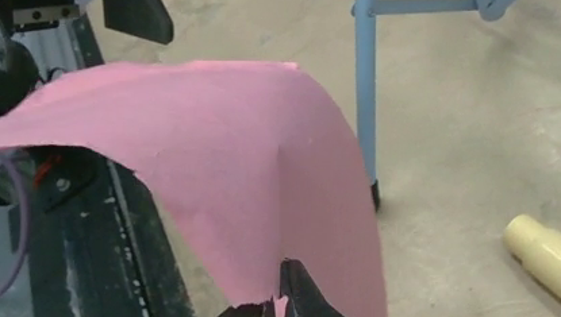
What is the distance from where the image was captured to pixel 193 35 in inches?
27.05

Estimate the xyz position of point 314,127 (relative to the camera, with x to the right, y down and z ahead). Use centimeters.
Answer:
(1.0, -0.9, 16.9)

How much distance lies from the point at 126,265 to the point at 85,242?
2.63 inches

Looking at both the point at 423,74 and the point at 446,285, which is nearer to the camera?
the point at 446,285

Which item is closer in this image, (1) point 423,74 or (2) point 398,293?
(2) point 398,293

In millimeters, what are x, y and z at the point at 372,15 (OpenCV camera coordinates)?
(57, -89, 360)

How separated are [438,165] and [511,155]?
0.173ft

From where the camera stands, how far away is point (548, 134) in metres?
0.412

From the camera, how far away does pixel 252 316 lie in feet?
0.334

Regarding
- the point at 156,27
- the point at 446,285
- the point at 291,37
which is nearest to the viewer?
the point at 156,27

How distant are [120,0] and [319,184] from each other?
0.260 m

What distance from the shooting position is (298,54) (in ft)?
1.907

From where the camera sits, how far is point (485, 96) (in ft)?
1.486

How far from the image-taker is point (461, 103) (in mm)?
459

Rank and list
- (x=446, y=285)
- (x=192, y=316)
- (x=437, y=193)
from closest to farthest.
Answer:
(x=446, y=285) → (x=437, y=193) → (x=192, y=316)

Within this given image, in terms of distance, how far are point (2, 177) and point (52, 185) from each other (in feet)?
0.311

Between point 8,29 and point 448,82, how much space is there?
12.99 inches

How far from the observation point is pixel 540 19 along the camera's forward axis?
46.5 centimetres

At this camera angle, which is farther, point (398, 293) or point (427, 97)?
point (427, 97)

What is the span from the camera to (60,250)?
0.585 m

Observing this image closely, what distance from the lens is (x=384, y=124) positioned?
0.485 metres

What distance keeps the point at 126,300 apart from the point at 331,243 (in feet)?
1.286

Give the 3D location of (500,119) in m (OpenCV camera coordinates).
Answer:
(0.165, -0.030, 0.436)
